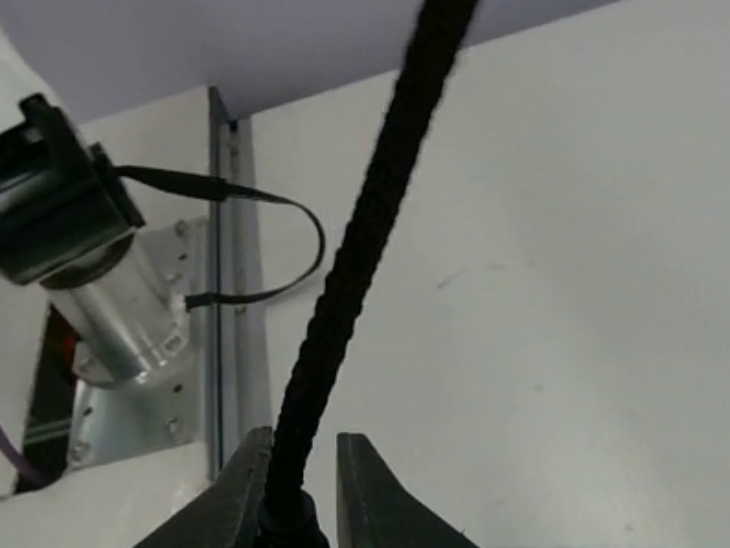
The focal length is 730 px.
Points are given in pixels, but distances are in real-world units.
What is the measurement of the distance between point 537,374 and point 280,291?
0.174 m

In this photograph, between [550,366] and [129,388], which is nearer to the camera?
[550,366]

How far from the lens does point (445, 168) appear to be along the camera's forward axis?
1.730ft

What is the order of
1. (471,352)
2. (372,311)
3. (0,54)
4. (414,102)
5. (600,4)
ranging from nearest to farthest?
1. (414,102)
2. (0,54)
3. (471,352)
4. (372,311)
5. (600,4)

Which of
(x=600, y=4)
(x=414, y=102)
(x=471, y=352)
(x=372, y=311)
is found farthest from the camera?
(x=600, y=4)

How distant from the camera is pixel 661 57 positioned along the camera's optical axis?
0.561 m

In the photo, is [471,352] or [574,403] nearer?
[574,403]

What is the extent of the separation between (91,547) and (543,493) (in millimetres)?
236

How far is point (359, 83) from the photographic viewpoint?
2.088 ft

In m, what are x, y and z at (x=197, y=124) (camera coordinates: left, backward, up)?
(0.146, -0.632, 0.129)

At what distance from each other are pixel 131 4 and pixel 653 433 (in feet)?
1.716

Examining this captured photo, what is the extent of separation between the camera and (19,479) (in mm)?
412

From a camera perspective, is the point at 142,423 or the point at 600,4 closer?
the point at 142,423

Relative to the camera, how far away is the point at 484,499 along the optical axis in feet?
1.131

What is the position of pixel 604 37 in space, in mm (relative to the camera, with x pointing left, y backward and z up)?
(-186, -596, 184)

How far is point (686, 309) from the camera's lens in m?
0.398

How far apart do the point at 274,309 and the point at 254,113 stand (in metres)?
0.291

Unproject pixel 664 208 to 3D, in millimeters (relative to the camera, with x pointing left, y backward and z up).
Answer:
(-180, -453, 38)

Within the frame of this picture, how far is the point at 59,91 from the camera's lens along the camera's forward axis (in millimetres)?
656

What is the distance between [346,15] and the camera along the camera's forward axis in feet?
2.115

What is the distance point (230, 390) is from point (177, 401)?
32mm

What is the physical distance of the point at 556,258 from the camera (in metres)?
0.443

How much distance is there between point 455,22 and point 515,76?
535 millimetres
